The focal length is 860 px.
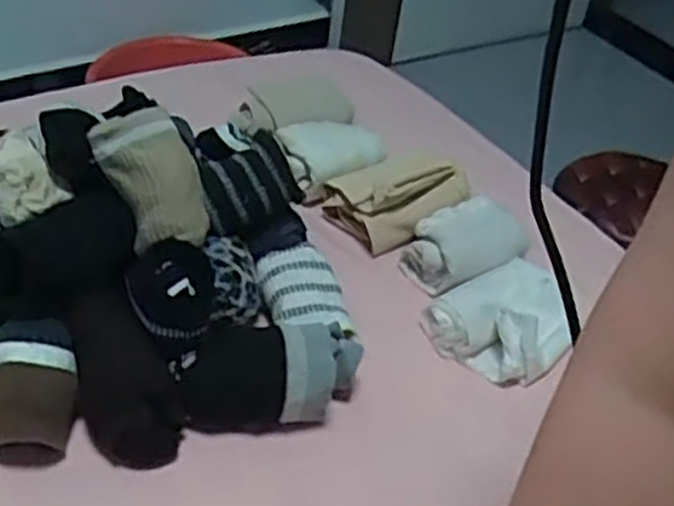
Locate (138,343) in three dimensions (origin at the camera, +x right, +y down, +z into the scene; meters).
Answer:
(-0.128, 0.058, 0.550)

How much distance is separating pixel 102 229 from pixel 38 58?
1324 millimetres

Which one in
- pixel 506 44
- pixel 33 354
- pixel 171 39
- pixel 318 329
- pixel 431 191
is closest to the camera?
pixel 33 354

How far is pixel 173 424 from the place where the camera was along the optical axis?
1.803 ft

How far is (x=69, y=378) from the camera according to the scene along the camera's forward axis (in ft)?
1.739

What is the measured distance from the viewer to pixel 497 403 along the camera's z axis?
0.606m

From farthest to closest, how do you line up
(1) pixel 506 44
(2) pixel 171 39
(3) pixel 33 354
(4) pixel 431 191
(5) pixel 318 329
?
(1) pixel 506 44, (2) pixel 171 39, (4) pixel 431 191, (5) pixel 318 329, (3) pixel 33 354

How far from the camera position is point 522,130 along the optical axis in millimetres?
2312

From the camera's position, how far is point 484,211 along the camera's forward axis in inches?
27.66

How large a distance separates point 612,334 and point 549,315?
1.153 ft

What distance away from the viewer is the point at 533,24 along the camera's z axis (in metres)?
2.235

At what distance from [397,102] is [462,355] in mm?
413

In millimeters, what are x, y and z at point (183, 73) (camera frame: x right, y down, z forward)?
(-166, -195, 924)

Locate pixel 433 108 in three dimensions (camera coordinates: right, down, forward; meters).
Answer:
(0.109, -0.164, 0.979)

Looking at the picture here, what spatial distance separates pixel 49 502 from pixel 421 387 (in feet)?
0.855

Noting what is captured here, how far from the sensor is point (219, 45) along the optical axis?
1.918 meters

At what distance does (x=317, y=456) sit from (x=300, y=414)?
0.113 ft

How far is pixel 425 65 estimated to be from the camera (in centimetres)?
206.6

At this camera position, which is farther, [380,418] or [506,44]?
[506,44]

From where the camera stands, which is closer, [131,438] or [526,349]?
[131,438]

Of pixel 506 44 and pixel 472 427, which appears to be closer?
pixel 472 427

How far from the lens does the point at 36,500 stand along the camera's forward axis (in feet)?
1.721

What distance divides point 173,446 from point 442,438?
182mm
